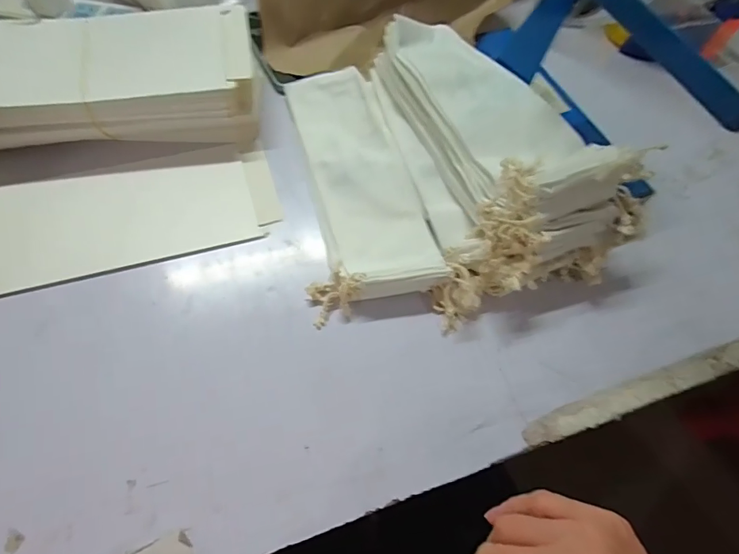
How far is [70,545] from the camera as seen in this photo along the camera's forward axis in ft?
0.955

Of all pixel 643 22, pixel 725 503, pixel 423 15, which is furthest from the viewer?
pixel 725 503

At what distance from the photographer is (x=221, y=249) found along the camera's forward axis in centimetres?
41.4

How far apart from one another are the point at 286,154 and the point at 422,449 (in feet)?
1.118

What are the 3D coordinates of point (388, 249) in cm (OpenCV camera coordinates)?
(1.7, -2.8, 41.7)

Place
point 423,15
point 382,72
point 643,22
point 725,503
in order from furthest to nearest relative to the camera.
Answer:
1. point 725,503
2. point 423,15
3. point 382,72
4. point 643,22

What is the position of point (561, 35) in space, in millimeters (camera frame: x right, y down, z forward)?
(304, -390, 702)

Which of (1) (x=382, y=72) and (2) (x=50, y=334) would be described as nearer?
(2) (x=50, y=334)

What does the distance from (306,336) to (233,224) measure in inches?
7.31

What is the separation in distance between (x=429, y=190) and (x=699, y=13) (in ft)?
1.661

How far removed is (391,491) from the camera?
33.6cm

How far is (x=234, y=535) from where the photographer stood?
311 millimetres

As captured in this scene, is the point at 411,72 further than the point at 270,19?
No

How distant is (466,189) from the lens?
42.8 centimetres

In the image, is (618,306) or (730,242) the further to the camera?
(730,242)

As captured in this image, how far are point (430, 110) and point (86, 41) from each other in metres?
0.389

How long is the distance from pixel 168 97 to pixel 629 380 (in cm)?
53.5

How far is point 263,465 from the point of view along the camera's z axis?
0.340m

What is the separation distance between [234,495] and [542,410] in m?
0.270

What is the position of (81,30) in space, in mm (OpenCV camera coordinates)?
(-324, -277, 441)

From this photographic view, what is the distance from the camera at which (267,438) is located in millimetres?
349

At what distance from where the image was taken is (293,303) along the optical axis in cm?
40.2

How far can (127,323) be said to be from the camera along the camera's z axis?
373 millimetres
